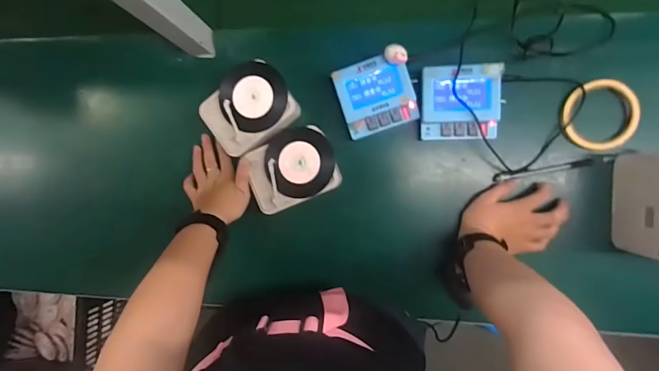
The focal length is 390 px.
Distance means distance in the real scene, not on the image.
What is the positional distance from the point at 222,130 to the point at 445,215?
35.5 centimetres

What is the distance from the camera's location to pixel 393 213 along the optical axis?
24.68 inches

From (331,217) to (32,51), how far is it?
0.586 m

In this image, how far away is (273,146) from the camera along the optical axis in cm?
55.7

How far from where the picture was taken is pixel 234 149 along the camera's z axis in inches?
22.60

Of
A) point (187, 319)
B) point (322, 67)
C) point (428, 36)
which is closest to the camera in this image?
point (187, 319)

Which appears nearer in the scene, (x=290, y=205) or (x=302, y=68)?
(x=290, y=205)

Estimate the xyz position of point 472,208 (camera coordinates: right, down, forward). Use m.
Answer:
(0.203, 0.032, 0.558)

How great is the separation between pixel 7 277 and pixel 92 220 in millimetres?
162

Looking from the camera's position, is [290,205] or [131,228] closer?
[290,205]

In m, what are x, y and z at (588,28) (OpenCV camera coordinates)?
(0.350, -0.212, 0.536)

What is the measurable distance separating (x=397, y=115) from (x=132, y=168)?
570 mm

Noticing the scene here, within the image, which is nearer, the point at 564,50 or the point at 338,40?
the point at 564,50

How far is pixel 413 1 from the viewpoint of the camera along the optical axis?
0.604m

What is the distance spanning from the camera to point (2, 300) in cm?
126.4

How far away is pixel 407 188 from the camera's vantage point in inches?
24.22

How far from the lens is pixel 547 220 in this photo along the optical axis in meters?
0.539

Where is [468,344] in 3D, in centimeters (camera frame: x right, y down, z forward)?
(19.7, 22.5, 55.7)

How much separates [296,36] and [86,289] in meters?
0.645

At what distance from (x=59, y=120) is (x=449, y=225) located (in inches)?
28.02

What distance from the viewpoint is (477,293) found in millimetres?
431

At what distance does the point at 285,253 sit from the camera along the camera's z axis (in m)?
0.668

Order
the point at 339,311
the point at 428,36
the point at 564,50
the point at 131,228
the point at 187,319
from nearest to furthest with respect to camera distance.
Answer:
the point at 187,319 < the point at 339,311 < the point at 564,50 < the point at 428,36 < the point at 131,228
